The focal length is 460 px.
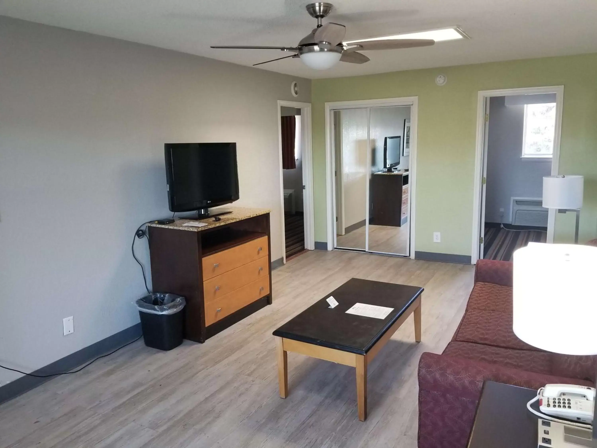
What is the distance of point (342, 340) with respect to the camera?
2508mm

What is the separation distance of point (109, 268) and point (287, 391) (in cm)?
162

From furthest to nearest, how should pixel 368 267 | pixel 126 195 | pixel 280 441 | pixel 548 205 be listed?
pixel 368 267 > pixel 548 205 > pixel 126 195 > pixel 280 441

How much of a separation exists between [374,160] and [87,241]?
3.82 meters

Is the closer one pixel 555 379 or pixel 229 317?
pixel 555 379

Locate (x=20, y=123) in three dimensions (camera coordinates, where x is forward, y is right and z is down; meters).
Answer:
(2.76, -1.68, -0.61)

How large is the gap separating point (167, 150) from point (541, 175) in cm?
569

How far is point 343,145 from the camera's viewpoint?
6.04m

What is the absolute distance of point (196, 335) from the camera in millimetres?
3527

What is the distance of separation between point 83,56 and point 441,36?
2.63 meters

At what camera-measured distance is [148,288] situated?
12.1 ft

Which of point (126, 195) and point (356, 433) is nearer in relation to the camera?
point (356, 433)

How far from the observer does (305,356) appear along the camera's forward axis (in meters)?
3.25

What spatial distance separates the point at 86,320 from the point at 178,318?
632 mm

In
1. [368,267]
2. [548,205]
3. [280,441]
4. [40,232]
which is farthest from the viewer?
[368,267]

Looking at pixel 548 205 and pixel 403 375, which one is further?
pixel 548 205

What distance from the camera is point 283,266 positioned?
5559mm

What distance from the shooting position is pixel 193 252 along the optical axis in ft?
11.1

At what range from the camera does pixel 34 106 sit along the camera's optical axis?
2830mm

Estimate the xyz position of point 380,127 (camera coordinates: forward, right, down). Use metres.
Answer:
(5.79, 1.05, -1.22)

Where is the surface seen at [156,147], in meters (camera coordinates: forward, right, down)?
(3.70, -1.16, -0.62)

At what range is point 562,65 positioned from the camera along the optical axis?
460 cm

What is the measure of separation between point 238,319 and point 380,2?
105 inches
